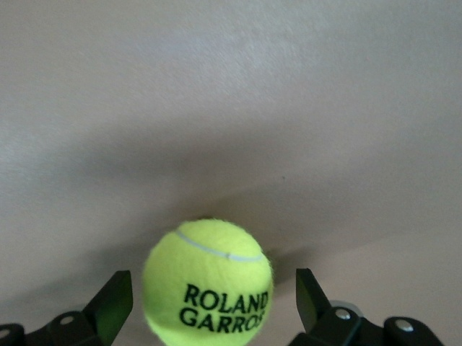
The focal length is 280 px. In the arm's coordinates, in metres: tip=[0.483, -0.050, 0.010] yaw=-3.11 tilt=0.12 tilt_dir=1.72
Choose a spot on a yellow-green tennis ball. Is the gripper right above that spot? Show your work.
Yellow-green tennis ball: at (207, 274)
Spot straight below the gripper: (214, 275)
Gap right in the image ~ -0.001 m
Gap up in the image ~ 0.022 m
Image right, in the arm's axes = (cos(yaw), sin(yaw)) = (cos(-3.11), sin(-3.11)) = (-1.000, -0.032)
Image up, in the arm's axes = (-sin(yaw), cos(yaw)) = (0.032, -1.000)
Move = gap right * image right + gap up * image up = -0.001 * (-1.000, -0.032) + 0.022 * (0.032, -1.000) = (0.002, -0.022) m
Target = tip + move = (0.483, -0.050) + (0.002, -0.022) = (0.485, -0.072) m
Distance to move = sqrt(0.002**2 + (-0.022)**2) = 0.022 m
Lined up (within 0.02 m)? 0.022 >= 0.02, so no
